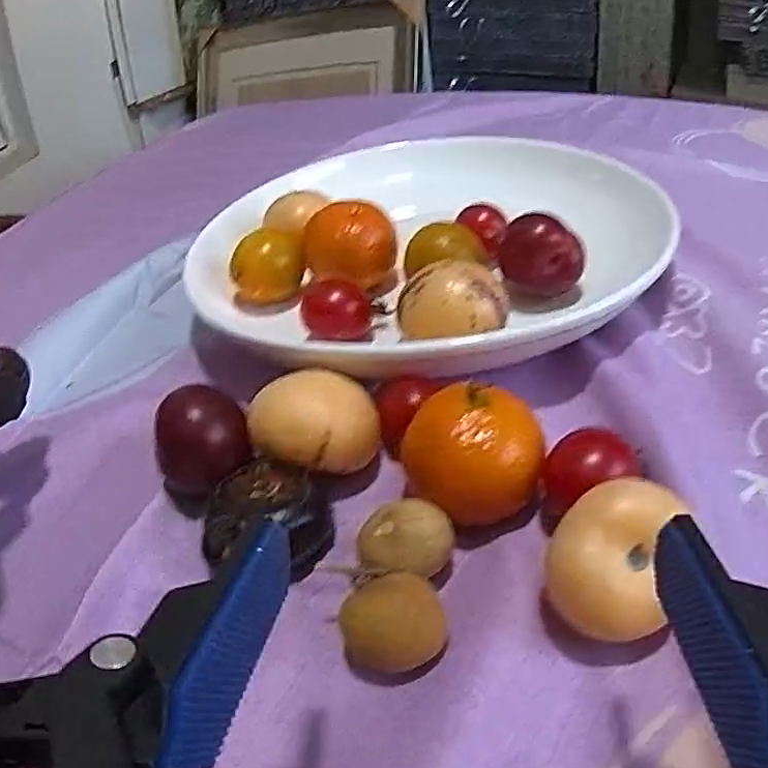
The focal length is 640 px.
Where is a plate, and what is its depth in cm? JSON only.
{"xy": [625, 218], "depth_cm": 33.9}
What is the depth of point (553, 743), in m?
0.144
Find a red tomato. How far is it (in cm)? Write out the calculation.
Pixel: (585, 458)
Edge pixels: (543, 483), (627, 444)
Size in pixels = √((627 − 543)² + (483 − 444)²) = 93 px
Actual size ≈ 2.9 cm
Distance = focal length × actual size / size in pixels = 640 × 2.9 / 93 = 20.0 cm
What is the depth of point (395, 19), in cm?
127.9
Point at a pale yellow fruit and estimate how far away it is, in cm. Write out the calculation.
Pixel: (315, 419)
Edge pixels: (252, 400), (380, 438)
Size in pixels = √((380 − 252)² + (438 − 400)²) = 134 px
Actual size ≈ 4.7 cm
Distance = focal length × actual size / size in pixels = 640 × 4.7 / 134 = 22.4 cm
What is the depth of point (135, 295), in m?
0.343
